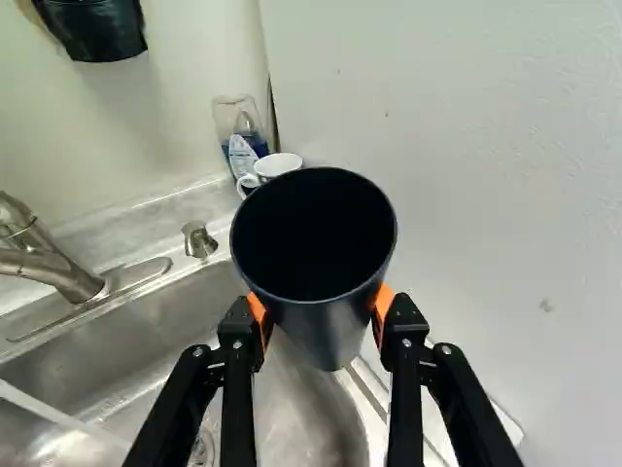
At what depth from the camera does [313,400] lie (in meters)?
0.43

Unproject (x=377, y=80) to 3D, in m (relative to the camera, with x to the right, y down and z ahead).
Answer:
(0.056, -0.162, 0.226)

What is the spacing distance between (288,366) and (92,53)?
0.56 meters

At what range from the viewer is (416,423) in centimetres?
8.7

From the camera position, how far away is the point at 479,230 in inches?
7.89

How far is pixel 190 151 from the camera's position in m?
0.46

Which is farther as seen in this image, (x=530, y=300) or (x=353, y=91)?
(x=353, y=91)

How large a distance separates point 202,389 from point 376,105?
0.28m

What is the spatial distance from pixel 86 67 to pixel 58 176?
176 millimetres

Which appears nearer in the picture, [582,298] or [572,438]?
[582,298]

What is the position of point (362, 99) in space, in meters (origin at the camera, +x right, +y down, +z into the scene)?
(0.046, -0.158, 0.252)

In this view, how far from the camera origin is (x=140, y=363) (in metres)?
0.45

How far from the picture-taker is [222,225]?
1.713 feet

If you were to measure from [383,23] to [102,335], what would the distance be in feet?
1.91

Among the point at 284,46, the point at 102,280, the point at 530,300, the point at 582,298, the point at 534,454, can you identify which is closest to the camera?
the point at 582,298

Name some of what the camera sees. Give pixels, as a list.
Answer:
- cup [330,326]
- faucet [50,265]

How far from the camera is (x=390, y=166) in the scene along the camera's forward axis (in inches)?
10.20

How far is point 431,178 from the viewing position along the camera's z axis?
0.725 feet
